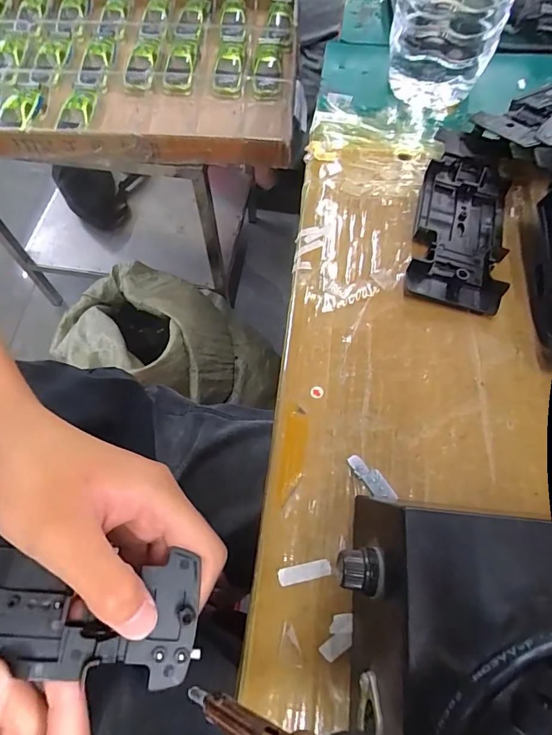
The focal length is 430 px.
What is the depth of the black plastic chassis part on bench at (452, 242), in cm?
23.4
